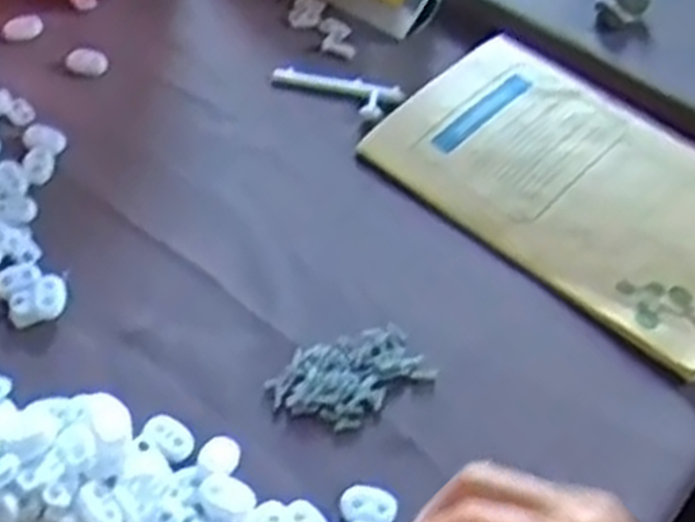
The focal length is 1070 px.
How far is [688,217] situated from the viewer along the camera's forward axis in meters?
0.580

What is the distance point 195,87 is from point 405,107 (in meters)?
0.123

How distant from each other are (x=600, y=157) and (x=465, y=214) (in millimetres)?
87

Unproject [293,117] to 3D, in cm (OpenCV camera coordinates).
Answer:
(-3.1, -8.2, 60.6)

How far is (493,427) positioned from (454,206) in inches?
5.14

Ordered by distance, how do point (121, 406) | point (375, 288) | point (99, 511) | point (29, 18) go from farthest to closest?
1. point (29, 18)
2. point (375, 288)
3. point (121, 406)
4. point (99, 511)

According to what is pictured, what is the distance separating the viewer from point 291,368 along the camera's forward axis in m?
0.484

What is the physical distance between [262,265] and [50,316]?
10.8 centimetres

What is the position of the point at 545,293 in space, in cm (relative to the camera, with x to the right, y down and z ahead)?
(9.8, 1.6, 54.2)

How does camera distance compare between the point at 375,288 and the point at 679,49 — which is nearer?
the point at 375,288

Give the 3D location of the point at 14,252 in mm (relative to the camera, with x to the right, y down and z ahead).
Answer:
(-160, -4, 501)

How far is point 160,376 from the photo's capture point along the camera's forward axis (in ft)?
1.557

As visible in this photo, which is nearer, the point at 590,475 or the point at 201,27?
the point at 590,475

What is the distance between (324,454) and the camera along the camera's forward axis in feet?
1.509

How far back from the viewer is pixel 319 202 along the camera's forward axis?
559mm

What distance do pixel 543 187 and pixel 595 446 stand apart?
0.148 metres

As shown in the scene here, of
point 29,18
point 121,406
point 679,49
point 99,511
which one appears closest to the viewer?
point 99,511

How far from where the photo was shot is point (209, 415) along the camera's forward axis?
1.521 feet

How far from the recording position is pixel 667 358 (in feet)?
1.736

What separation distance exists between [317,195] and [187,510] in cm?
19.8

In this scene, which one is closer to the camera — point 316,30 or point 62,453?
point 62,453

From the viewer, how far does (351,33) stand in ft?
2.187

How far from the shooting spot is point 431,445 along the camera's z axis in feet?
1.559
